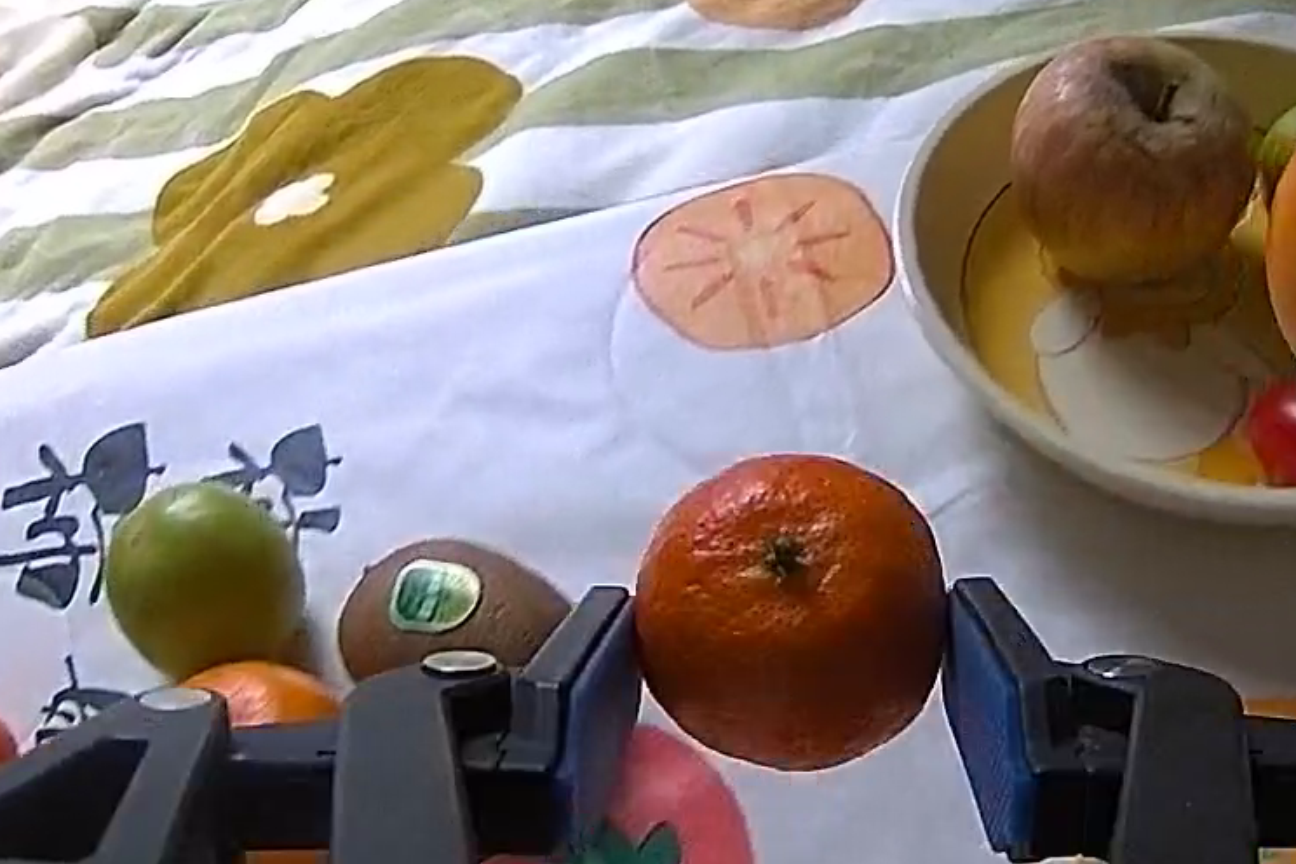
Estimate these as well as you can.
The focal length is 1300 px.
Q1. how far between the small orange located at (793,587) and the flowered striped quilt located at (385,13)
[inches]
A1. 33 in

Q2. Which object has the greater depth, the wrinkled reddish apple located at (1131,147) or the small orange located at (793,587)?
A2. the wrinkled reddish apple

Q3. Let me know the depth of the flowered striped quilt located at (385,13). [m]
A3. 0.88 m

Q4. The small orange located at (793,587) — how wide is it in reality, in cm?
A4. 3 cm

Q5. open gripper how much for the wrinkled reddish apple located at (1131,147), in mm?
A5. 69 mm

